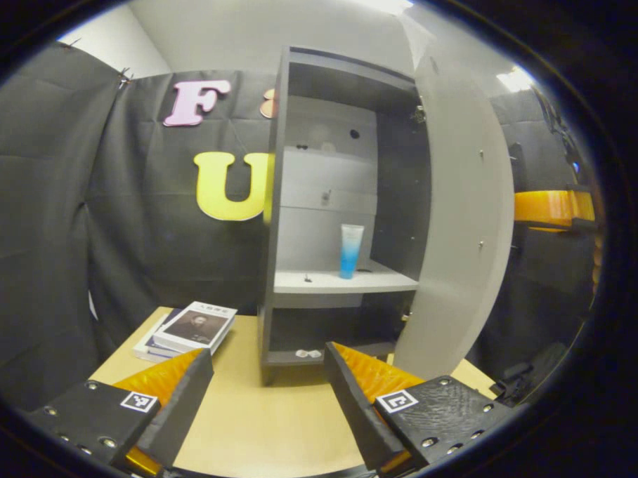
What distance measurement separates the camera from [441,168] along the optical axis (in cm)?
46.1

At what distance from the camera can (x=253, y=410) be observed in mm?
379

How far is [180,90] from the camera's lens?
0.707m

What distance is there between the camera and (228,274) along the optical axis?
2.785ft

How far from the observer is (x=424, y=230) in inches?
21.35

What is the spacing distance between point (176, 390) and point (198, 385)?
0.093 ft

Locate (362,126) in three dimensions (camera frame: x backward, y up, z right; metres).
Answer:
(-0.755, 0.482, 0.193)

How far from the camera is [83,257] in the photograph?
52.6 cm

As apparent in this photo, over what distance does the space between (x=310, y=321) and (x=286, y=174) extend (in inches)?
21.19

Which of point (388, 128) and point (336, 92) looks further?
point (388, 128)

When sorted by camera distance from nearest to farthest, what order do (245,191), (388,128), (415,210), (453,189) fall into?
1. (453,189)
2. (415,210)
3. (388,128)
4. (245,191)

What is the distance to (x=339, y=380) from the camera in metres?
0.109

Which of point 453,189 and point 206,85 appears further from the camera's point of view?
point 206,85

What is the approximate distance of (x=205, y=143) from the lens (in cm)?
78.7

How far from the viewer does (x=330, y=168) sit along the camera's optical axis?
737 mm

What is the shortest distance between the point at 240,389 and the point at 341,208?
2.313 ft

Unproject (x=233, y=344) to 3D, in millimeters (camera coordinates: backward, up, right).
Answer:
(-646, -414, -273)

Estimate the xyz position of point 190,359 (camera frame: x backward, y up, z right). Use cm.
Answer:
(-10.6, -8.8, -7.6)

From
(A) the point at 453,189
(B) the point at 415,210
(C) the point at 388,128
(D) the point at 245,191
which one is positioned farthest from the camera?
(D) the point at 245,191

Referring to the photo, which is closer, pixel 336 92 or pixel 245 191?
pixel 336 92

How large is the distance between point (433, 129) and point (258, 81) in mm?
918

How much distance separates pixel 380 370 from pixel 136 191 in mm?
1025

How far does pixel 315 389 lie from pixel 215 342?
1.063 ft
